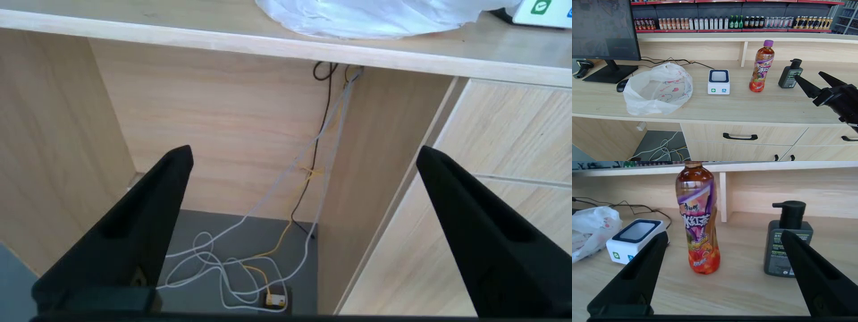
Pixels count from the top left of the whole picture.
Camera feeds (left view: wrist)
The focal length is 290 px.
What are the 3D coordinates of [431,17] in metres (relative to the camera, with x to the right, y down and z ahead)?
(0.137, -0.139, 0.282)

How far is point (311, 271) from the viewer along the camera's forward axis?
1.12 meters

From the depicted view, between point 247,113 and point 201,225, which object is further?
point 201,225

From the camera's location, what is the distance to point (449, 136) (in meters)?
0.33

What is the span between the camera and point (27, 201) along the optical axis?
0.69 metres

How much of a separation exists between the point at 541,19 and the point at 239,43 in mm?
397

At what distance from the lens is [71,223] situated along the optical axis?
0.84 m

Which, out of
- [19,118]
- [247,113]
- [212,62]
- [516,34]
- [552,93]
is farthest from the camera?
[247,113]

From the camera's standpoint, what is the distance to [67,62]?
0.75m

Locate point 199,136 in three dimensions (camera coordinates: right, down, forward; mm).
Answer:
(-300, -93, 1011)

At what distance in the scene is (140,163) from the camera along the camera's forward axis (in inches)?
44.13

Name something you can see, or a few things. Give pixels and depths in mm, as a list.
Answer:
- bag (375, 14): 285 mm

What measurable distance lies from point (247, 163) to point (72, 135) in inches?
20.55

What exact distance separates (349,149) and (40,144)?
0.76m

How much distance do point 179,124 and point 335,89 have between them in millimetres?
516

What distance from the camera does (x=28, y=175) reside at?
681mm

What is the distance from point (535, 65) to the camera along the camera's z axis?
0.28m

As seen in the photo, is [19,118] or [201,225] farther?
[201,225]
